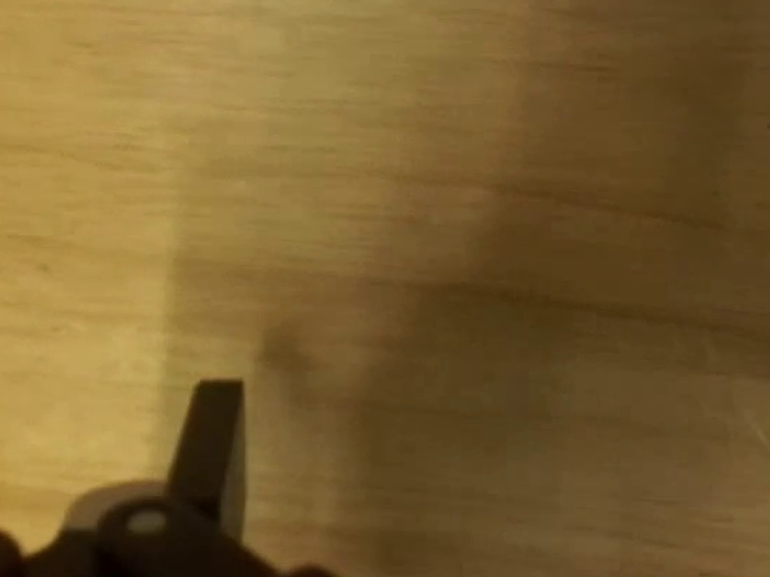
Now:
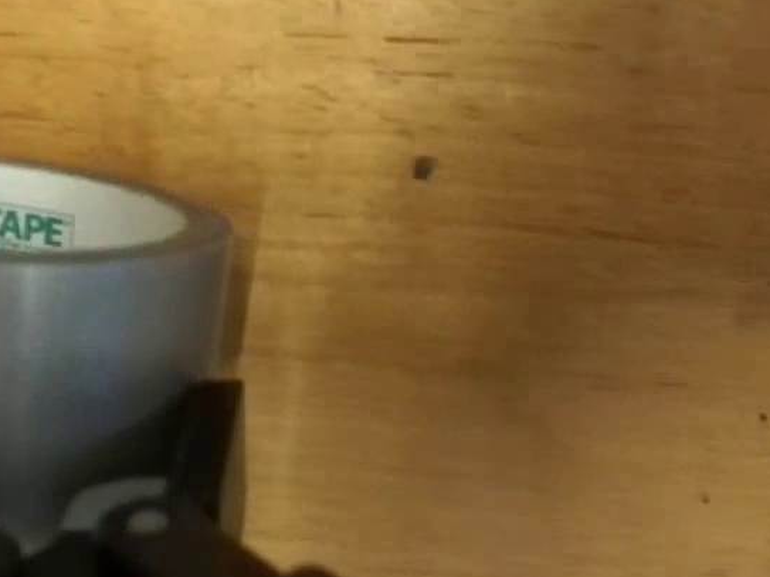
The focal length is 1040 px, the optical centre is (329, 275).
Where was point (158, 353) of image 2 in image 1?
out of view
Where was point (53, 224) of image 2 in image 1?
out of view
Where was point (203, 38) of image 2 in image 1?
out of view
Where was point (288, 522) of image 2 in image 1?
out of view
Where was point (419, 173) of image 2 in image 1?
out of view
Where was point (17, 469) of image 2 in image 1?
out of view
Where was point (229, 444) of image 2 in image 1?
on the gripper
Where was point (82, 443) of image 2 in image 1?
out of view
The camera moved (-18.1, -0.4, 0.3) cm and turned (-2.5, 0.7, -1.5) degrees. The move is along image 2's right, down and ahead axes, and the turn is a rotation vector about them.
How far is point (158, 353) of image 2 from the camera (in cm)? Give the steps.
In image 1: out of view, so can't triangulate
Depth by eye ≈ 14.8 cm
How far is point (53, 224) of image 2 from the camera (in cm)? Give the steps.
In image 1: out of view, so can't triangulate
Depth by eye ≈ 19.1 cm
